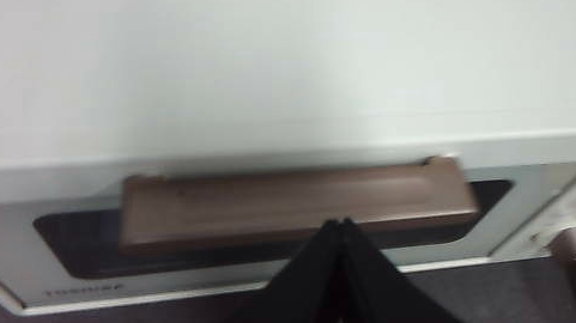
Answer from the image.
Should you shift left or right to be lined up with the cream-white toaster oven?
In this image, the cream-white toaster oven sits on the gripper's left.

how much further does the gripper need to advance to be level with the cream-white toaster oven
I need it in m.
The cream-white toaster oven lies ahead of the gripper tips, along the gripper axis, by 0.136 m.

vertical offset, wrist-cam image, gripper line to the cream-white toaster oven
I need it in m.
In the end effector frame, the vertical misalignment between the approach axis and the cream-white toaster oven is 0.036 m up.

